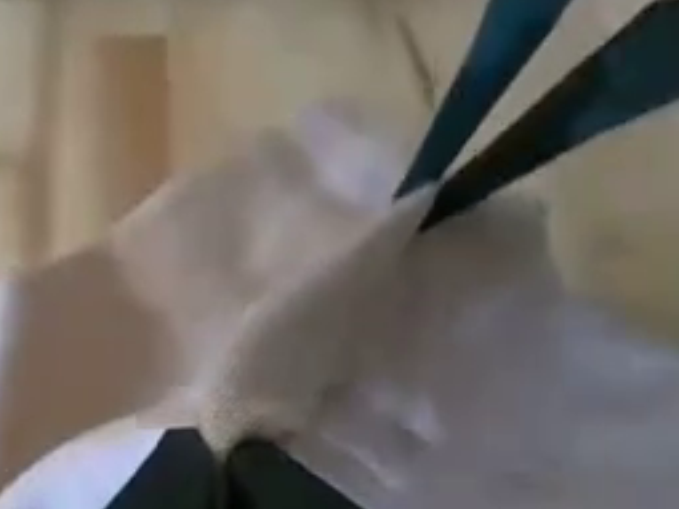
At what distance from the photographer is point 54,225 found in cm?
29.2

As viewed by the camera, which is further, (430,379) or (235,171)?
(235,171)

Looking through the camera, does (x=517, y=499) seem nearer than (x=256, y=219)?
Yes

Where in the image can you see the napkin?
[203,417]

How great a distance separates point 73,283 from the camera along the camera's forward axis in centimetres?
26.6

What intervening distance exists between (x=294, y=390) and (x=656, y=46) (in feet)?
0.397

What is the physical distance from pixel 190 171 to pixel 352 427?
0.377 ft

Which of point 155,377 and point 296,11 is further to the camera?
point 296,11

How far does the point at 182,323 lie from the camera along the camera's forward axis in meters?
0.272

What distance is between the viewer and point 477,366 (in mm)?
272

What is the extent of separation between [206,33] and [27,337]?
170 mm

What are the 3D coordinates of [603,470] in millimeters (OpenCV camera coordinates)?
(73, 62, 263)

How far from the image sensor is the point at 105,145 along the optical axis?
0.319m

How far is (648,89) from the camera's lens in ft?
0.633

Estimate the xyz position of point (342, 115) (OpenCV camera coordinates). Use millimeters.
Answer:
(-1, -52, 339)

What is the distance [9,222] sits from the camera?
0.953 feet

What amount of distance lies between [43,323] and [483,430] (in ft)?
0.439

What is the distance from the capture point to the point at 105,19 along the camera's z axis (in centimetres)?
36.2
